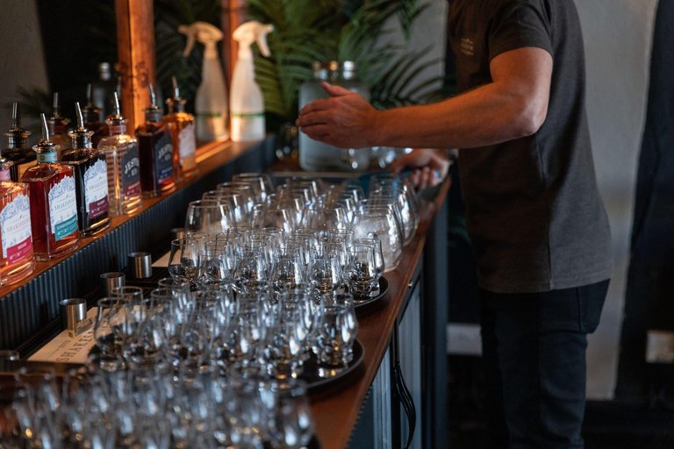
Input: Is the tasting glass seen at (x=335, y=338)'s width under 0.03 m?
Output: No
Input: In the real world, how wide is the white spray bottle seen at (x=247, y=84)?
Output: The white spray bottle seen at (x=247, y=84): about 0.07 m.
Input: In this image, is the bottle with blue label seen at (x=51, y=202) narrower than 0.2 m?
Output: Yes
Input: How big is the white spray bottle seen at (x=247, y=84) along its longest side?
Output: About 0.31 m, I think.
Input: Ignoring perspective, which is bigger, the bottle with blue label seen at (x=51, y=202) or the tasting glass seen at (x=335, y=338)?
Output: The bottle with blue label is larger.
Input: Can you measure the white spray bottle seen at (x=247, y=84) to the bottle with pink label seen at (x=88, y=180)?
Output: I'd say 1.11 m.
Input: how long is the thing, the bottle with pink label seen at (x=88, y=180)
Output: It's about 0.22 m long.
